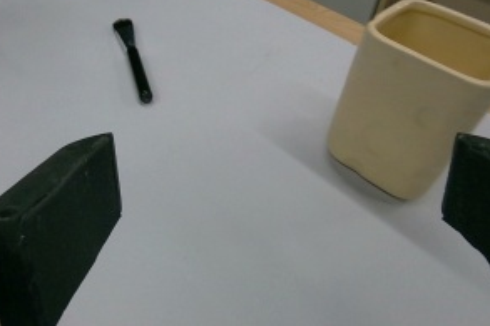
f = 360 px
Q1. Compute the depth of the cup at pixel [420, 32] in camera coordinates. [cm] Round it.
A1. 26 centimetres

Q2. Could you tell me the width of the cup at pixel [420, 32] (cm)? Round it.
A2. 8 centimetres

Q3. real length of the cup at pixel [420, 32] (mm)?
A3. 127 millimetres

